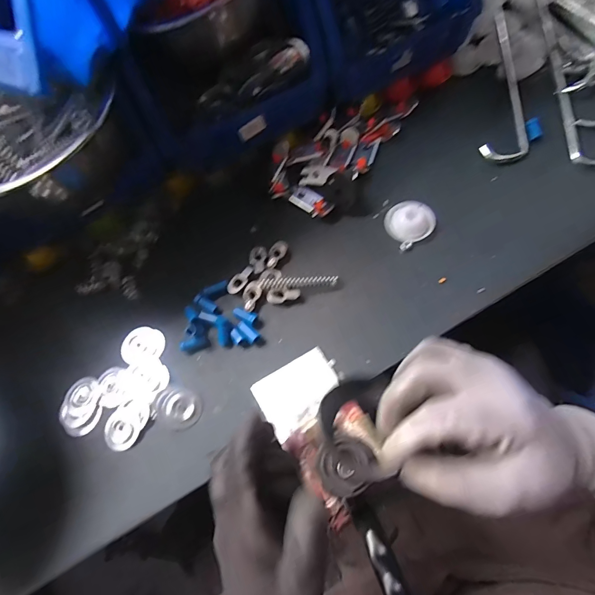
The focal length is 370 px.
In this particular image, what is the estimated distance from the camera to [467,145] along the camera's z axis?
452 millimetres

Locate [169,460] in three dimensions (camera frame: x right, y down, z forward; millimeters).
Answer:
(-119, 151, 340)

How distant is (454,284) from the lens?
0.38m

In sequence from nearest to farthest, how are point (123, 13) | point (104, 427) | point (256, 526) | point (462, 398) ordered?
1. point (462, 398)
2. point (256, 526)
3. point (123, 13)
4. point (104, 427)

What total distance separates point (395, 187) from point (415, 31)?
0.585 feet

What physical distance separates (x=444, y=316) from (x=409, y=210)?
0.12m

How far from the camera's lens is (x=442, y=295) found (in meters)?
0.38

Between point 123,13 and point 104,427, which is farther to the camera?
point 104,427

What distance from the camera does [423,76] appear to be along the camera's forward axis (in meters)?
0.49

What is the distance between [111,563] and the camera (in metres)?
0.79

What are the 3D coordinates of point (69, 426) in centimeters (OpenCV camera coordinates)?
(-22.3, 12.6, 35.9)

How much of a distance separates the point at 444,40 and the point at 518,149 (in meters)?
0.16

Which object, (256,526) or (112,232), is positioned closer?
(256,526)

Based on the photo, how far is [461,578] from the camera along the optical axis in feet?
1.22

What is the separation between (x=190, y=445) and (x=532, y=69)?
1.933 ft

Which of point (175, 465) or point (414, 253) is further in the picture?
point (414, 253)

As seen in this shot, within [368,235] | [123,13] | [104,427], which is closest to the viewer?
[123,13]

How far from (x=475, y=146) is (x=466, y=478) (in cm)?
39.0

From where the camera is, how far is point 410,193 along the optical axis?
17.06 inches

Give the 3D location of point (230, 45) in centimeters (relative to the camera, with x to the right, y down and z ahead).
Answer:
(-7.2, -26.7, 40.7)

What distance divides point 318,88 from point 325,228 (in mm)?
160

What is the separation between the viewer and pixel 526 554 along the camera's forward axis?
1.253 ft

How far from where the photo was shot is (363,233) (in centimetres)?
42.1
